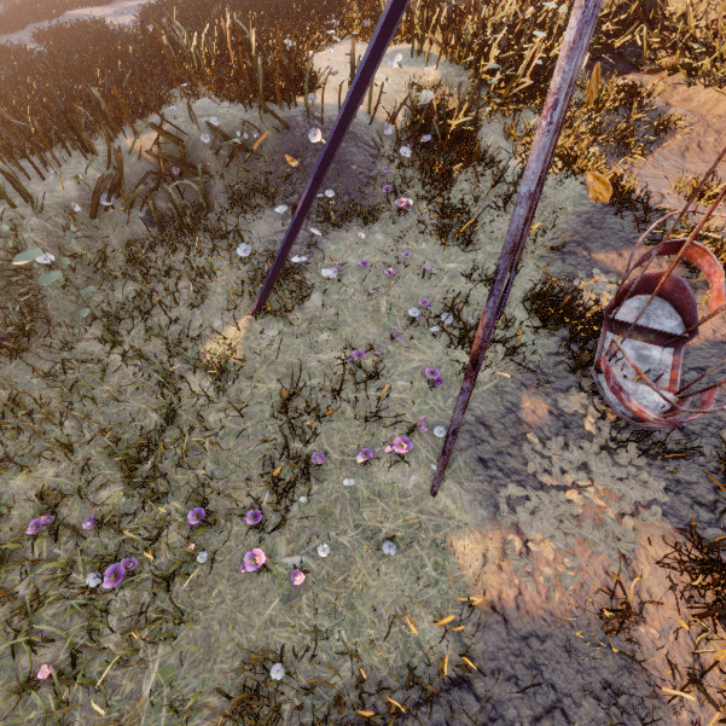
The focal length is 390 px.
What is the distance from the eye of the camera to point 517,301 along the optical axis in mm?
5931

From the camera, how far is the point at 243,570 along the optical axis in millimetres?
3570

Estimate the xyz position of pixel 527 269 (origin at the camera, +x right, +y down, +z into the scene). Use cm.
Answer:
(268, -153, 638)

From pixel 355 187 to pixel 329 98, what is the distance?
2748 mm

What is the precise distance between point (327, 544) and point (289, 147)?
7.76 m

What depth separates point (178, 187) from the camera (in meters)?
7.85

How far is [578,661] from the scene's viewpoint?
3.31 meters

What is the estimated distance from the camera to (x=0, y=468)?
178 inches

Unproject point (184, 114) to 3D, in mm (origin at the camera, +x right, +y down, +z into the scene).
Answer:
(-4003, -5567, 8576)

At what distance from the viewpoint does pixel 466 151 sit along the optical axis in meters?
7.84

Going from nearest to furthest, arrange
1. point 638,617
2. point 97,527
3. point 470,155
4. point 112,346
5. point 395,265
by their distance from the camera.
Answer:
point 638,617
point 97,527
point 112,346
point 395,265
point 470,155

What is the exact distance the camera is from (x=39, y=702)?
3241 mm

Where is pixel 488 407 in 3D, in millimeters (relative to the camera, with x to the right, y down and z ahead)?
(1556, 553, 4829)

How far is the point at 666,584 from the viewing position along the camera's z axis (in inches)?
145

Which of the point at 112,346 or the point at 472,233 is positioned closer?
the point at 112,346

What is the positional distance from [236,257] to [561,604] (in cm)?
637

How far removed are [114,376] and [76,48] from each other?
13.7 m

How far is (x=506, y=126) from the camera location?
8.70 meters

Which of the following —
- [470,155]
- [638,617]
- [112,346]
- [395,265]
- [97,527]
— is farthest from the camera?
[470,155]

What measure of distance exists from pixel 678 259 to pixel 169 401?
568cm

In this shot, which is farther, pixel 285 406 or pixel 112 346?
pixel 112 346

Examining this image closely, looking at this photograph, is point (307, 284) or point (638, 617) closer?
point (638, 617)

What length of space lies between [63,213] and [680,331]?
9649mm
